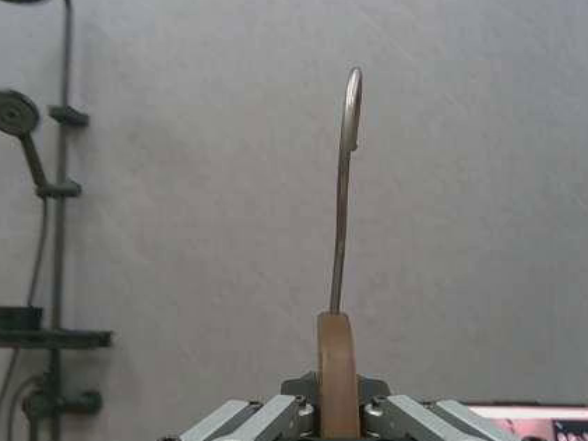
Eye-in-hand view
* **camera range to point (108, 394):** 1.375 m
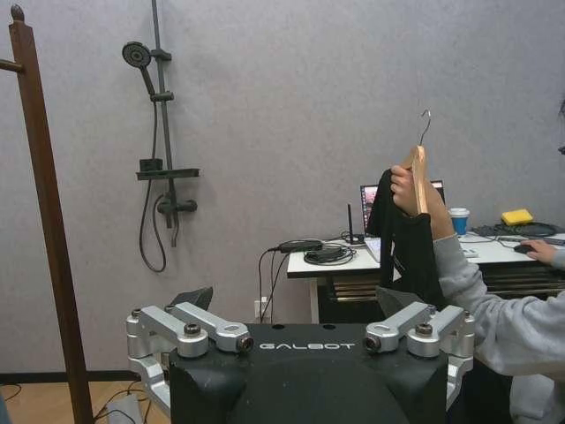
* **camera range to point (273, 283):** 1.773 m
